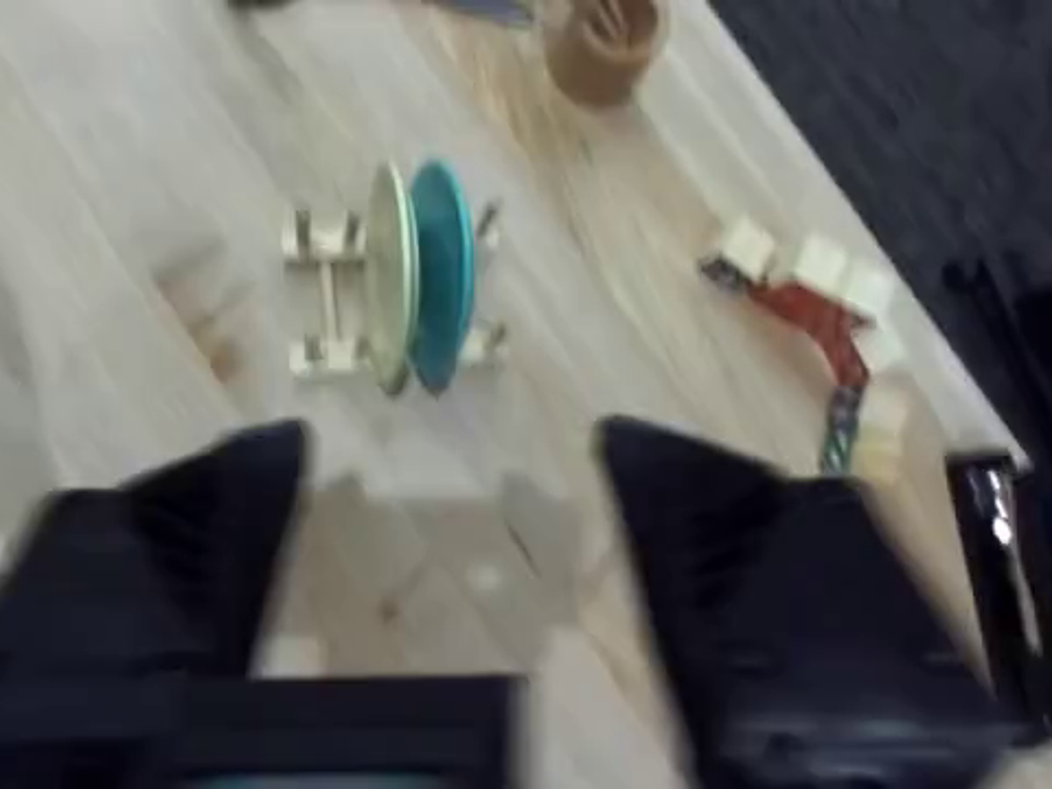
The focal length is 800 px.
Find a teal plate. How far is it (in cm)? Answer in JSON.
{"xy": [439, 268], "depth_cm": 38.6}
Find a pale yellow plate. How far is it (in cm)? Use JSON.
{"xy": [391, 277], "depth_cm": 37.5}
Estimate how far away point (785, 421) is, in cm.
50.5
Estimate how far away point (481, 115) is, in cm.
50.5
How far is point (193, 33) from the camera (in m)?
0.483
